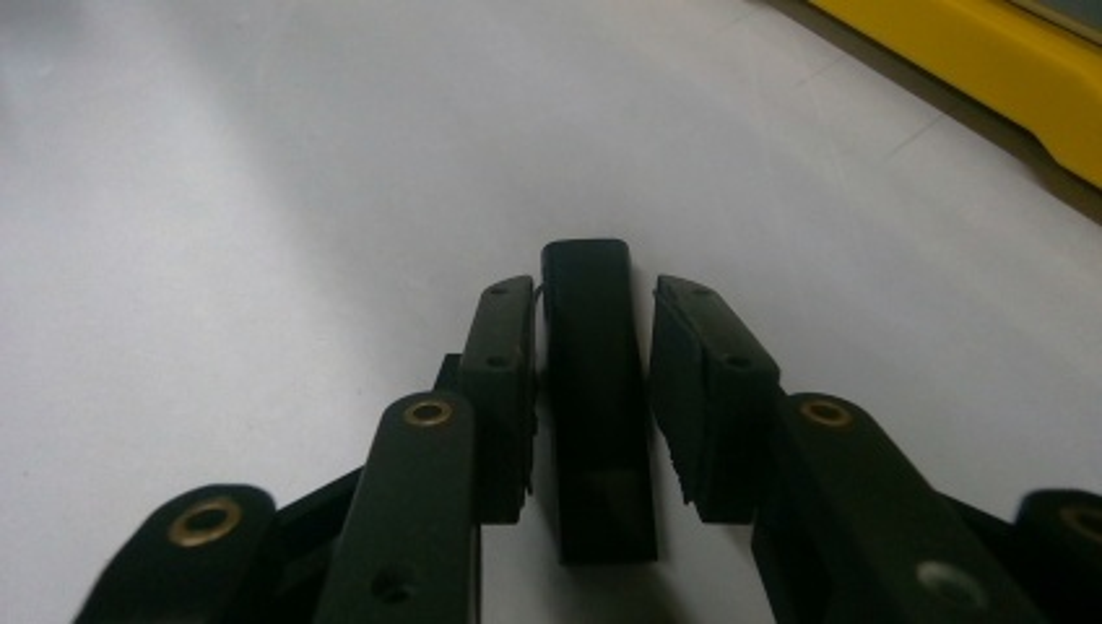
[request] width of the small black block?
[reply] 0.015m.
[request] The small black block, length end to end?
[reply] 0.056m.
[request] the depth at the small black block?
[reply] 0.092m.
